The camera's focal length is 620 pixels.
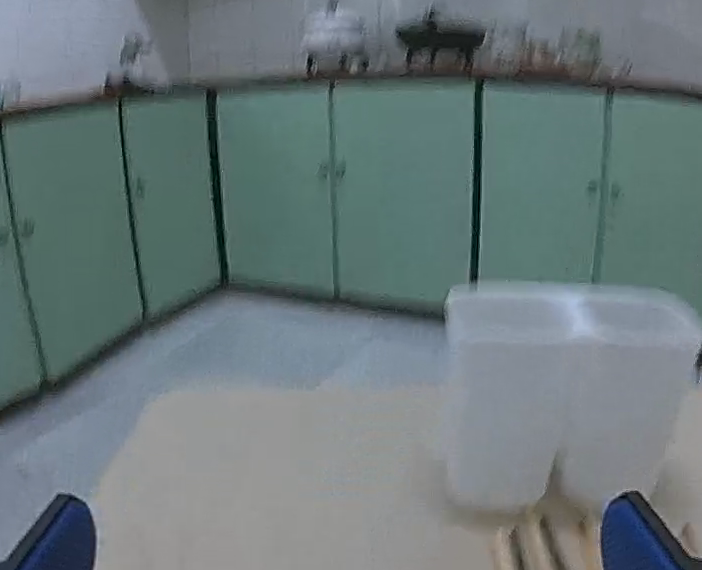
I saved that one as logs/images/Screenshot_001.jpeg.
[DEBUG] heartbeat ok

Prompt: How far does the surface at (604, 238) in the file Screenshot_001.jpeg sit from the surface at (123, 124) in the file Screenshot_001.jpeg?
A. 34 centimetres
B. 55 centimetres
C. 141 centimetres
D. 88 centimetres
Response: C. 141 centimetres

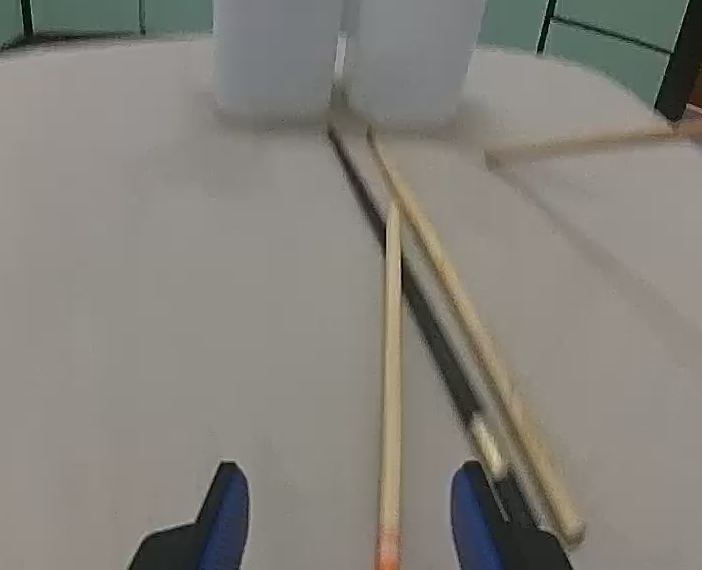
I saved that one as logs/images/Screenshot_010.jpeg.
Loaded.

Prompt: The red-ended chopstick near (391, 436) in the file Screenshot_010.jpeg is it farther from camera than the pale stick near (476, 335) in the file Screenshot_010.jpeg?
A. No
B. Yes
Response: A. No

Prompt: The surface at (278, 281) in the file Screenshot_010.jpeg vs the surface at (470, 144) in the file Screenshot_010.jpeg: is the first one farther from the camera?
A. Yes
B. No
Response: B. No

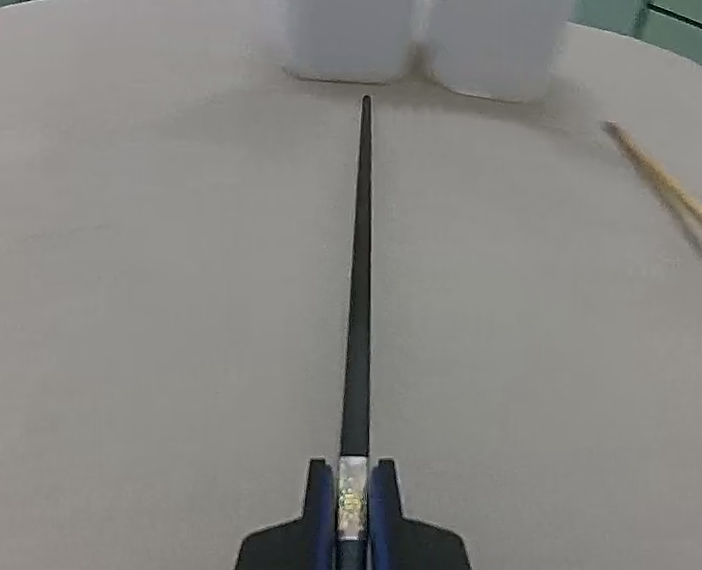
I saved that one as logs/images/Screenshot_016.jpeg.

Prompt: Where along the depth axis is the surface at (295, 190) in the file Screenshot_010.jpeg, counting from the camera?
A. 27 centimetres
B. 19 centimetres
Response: A. 27 centimetres

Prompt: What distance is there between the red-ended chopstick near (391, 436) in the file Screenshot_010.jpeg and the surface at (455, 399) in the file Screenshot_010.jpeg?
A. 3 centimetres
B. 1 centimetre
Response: A. 3 centimetres

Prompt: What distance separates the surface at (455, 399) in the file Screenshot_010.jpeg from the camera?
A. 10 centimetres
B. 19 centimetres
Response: B. 19 centimetres

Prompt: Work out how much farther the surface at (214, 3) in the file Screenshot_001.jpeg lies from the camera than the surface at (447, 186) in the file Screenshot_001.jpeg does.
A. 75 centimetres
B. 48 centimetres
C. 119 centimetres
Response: A. 75 centimetres

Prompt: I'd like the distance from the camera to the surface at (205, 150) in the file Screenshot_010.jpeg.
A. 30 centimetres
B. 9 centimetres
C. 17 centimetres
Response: A. 30 centimetres

